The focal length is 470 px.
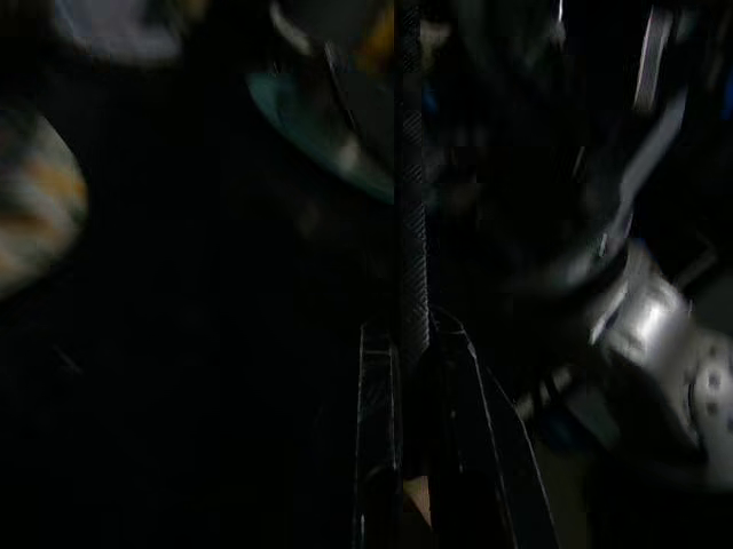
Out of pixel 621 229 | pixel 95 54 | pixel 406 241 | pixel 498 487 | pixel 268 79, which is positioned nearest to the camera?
pixel 498 487

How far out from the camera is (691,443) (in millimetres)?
215

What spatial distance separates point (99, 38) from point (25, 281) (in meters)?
0.238

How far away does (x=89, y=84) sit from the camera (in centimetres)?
28.8

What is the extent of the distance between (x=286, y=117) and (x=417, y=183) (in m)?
0.325

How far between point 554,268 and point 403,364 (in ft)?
0.374

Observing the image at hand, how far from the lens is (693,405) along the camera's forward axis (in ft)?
0.692

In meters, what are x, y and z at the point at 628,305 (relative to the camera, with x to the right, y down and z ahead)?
(0.110, 0.016, 0.198)

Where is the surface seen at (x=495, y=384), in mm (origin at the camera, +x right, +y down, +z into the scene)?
(21, 19, 78)

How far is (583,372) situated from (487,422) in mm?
172

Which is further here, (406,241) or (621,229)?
(621,229)

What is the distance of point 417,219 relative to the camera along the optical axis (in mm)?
93

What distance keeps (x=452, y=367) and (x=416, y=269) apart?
21 millimetres

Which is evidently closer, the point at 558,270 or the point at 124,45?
the point at 558,270

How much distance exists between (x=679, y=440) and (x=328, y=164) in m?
0.293

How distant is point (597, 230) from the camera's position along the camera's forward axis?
17.2 centimetres

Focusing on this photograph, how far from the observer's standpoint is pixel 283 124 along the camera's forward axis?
1.247ft

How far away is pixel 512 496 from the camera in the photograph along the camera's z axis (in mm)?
60

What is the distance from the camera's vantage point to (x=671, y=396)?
20.8cm

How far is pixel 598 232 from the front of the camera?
17.2cm

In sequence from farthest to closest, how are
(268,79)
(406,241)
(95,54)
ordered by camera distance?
1. (268,79)
2. (95,54)
3. (406,241)

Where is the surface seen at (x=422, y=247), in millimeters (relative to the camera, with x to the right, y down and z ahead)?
(10, -4, 92)

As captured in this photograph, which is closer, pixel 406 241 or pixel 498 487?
pixel 498 487
